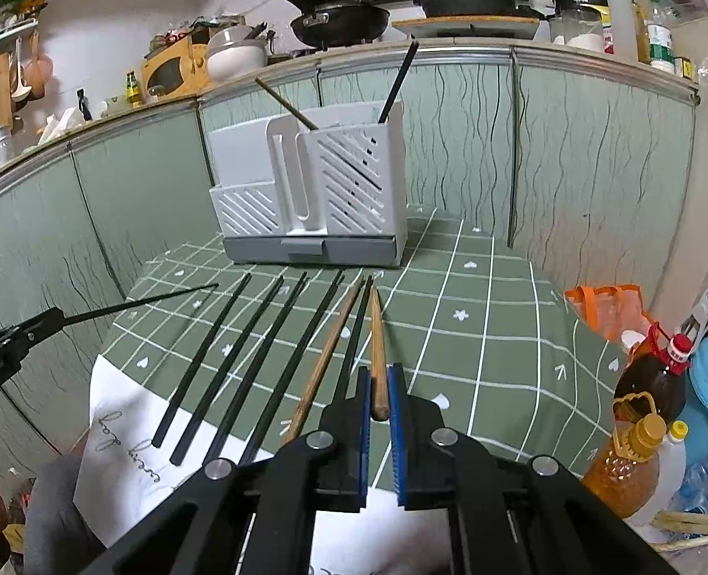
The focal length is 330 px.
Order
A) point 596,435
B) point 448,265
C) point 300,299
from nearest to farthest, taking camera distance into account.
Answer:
point 596,435
point 300,299
point 448,265

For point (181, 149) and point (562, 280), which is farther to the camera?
point (181, 149)

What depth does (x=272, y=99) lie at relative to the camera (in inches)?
29.17

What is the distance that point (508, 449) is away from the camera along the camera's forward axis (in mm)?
181

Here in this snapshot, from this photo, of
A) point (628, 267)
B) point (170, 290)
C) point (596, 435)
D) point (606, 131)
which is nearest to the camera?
point (596, 435)

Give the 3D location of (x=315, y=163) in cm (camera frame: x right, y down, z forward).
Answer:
(-4.1, -13.0, 32.5)

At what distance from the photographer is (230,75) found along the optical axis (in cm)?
74.6

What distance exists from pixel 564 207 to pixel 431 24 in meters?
0.588

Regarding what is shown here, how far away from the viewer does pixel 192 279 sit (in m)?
0.417

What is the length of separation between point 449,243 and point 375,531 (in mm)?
353

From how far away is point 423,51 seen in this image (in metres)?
0.544

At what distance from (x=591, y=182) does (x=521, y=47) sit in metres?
0.318

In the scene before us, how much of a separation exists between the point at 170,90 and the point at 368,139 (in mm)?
1239

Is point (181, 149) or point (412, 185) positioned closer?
point (412, 185)

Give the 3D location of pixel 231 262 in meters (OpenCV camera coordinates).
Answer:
(-0.176, -0.036, 0.443)

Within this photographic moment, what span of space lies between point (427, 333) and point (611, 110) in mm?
619

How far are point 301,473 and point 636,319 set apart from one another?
0.746 metres

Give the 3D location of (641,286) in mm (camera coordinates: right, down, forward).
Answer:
(710, -11, 572)

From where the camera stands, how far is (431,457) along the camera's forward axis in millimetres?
75

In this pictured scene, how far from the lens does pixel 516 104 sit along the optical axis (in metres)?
0.520

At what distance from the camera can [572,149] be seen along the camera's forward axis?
0.511 meters

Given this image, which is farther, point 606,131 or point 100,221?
point 100,221

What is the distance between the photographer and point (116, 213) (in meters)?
0.680
